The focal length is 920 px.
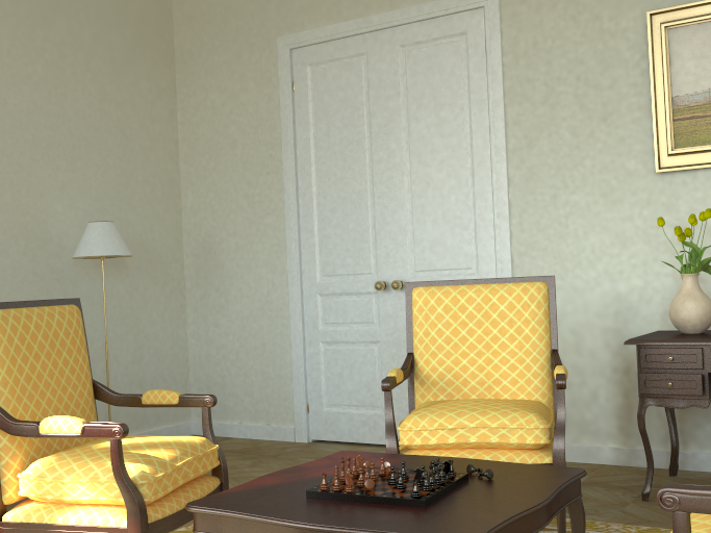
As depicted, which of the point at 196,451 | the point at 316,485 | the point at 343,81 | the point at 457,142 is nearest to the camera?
the point at 316,485

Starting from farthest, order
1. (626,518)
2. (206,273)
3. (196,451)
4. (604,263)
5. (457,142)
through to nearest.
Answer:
(206,273) → (457,142) → (604,263) → (626,518) → (196,451)

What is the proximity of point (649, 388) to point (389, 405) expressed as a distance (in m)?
1.39

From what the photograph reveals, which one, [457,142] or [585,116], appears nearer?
[585,116]

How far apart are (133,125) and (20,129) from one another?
1.02 m

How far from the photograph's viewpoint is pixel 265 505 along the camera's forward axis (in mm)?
2542

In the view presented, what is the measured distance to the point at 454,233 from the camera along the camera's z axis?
5804mm

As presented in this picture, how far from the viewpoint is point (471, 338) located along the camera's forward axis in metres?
4.12

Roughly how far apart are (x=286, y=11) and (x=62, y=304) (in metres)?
3.57

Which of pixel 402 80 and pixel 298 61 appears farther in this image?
pixel 298 61

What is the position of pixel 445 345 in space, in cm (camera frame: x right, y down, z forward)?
(40, 35, 415)

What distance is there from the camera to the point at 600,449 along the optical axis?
5329mm

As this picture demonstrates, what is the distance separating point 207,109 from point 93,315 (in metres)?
1.77

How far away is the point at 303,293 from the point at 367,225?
2.27 ft

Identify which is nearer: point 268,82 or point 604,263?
point 604,263

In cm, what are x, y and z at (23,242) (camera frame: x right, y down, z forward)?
(-206, -15, 562)

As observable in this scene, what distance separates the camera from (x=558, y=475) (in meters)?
2.81

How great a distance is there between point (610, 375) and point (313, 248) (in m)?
2.13

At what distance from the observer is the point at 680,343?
4338 mm

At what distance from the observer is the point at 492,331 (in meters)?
4.11

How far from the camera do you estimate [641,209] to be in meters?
5.22

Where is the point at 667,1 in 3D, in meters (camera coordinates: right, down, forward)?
(1.68, -1.43, 5.14)

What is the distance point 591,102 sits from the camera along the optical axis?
535 centimetres
